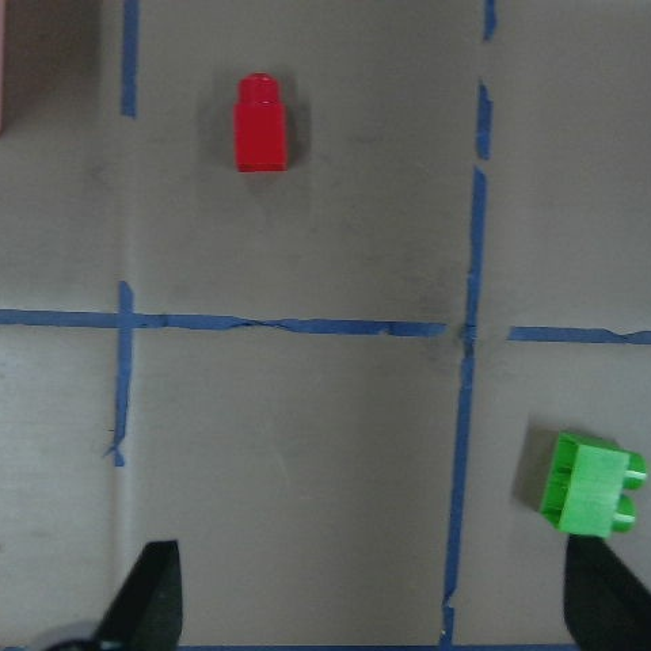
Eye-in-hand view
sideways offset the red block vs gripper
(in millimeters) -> left by 52 mm
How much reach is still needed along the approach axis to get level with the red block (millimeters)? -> 248 mm
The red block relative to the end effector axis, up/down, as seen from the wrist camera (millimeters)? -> up by 161 mm
